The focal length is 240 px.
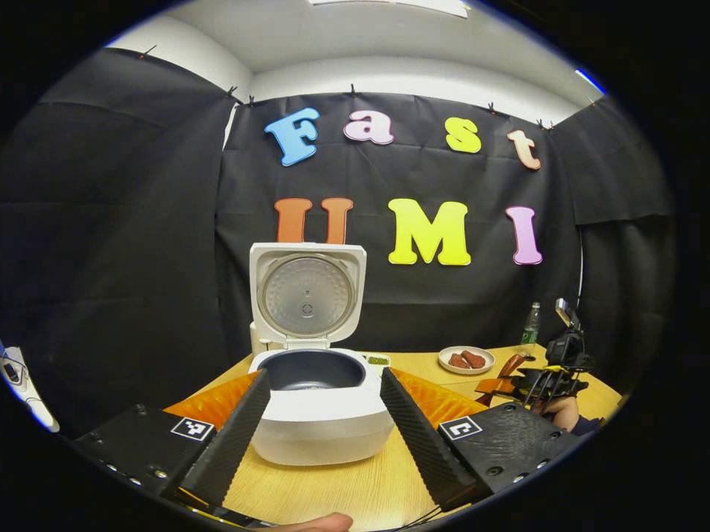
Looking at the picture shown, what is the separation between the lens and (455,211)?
897 millimetres

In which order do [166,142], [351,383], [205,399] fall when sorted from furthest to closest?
1. [166,142]
2. [351,383]
3. [205,399]

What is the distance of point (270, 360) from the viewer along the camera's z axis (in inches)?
15.33

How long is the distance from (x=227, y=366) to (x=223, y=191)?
2.874 ft

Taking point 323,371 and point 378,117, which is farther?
point 378,117

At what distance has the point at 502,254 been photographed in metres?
0.86

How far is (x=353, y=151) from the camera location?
2.985 ft

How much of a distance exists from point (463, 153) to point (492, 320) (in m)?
0.84

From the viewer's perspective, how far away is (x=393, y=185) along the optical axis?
91.0 centimetres

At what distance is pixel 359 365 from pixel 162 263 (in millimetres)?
725

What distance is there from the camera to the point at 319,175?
904 millimetres

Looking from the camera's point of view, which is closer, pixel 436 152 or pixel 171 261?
pixel 171 261

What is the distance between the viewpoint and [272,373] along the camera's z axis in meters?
0.38

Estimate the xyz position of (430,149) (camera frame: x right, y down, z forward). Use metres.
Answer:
(0.350, -0.586, 0.899)

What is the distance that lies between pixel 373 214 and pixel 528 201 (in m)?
0.74

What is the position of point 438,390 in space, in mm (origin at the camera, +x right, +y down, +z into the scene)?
(48, 77, 107)

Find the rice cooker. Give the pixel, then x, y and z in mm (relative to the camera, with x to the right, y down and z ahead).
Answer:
(319,399), at (-39, 187, 246)

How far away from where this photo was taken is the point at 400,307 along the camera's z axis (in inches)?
35.25
